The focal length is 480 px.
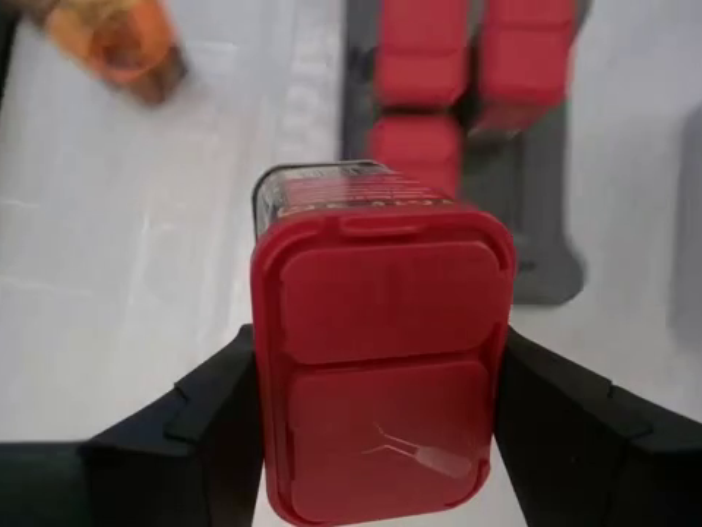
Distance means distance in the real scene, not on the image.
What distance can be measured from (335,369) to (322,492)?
0.03m

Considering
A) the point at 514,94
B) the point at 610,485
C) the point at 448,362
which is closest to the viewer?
the point at 610,485

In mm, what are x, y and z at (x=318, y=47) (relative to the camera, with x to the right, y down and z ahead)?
(-25, -159, 351)

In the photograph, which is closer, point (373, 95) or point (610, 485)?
point (610, 485)

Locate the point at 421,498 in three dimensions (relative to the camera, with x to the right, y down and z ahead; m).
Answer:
(0.015, 0.049, 0.099)

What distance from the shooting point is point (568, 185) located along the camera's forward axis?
34.8 cm

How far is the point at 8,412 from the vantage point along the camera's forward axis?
1.077 feet

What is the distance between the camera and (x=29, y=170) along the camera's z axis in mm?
341

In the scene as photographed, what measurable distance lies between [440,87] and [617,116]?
0.17 metres

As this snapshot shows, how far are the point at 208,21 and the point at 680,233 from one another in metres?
0.37

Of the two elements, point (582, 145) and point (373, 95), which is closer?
point (373, 95)

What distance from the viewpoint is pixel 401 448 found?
0.308ft

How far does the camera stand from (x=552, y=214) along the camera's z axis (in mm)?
290

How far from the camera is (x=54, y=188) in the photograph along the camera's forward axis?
340mm

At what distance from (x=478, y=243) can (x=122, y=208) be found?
0.32m

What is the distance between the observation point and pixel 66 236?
33.8cm

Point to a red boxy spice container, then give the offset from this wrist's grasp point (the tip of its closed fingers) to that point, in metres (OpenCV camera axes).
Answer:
(380, 365), offset (0.000, -0.002, -0.022)

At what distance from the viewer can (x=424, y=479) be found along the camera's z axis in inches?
3.83
